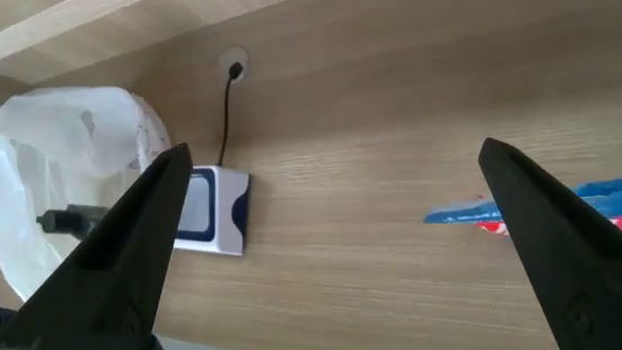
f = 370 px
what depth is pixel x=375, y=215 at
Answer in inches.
16.8 in
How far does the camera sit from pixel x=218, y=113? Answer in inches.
22.2 in
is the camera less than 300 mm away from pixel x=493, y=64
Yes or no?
no
